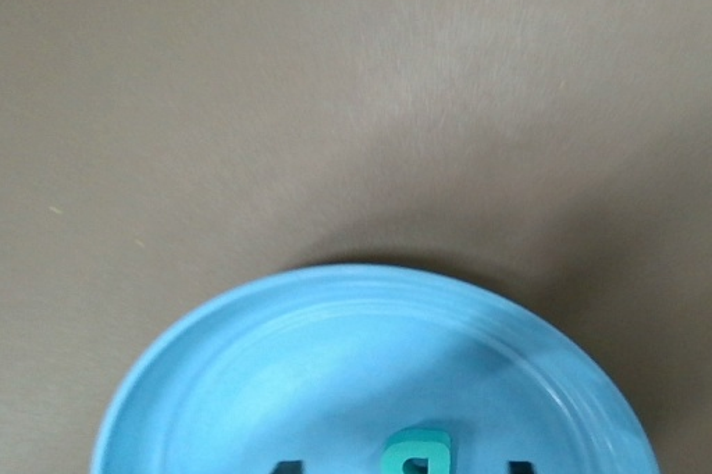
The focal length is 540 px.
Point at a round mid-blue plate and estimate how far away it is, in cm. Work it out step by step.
Position in the image: (312, 363)
Endpoints: (99, 437), (645, 437)
Size in pixels = 645 − 99 = 546 px
True size ≈ 18.1 cm
Distance from the camera = focal length × true size ÷ size in pixels = 540 × 18.1 ÷ 546 = 17.9 cm
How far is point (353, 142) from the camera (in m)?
0.18
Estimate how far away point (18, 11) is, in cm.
17.6
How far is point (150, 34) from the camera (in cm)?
17.5
